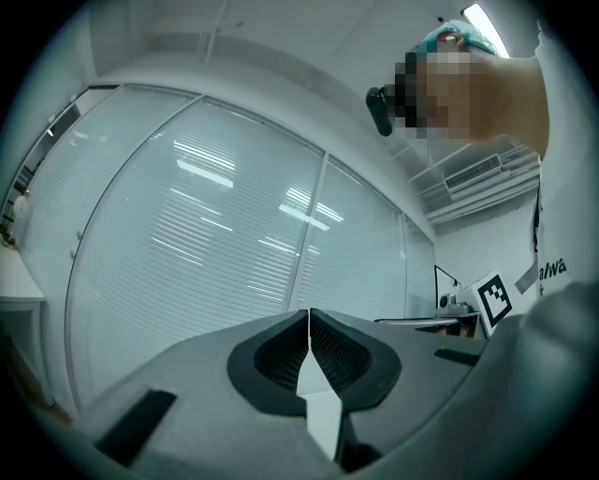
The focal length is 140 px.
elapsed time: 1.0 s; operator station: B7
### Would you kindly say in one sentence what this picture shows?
It shows a fisheye view from a gripper in a white room with glass partitions, with a person in a white top standing on the right.

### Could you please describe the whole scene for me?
A fisheye view looks out over a grey gripper with black jaws in a bright white room. Large glass panels with blinds behind them reflect the ceiling lights. On the right stands a person in a white top with a blurred face, near a board with a black and white square marker.

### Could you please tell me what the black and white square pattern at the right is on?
A white board

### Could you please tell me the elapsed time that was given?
1.0 s

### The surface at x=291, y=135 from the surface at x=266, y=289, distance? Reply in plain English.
The distance is about 1115 mm.

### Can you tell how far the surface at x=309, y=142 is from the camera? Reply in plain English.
About 1019 mm from the camera.

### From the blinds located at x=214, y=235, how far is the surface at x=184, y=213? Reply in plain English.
I get 178 mm.

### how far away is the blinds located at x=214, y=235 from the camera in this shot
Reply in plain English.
About 570 mm from the camera.

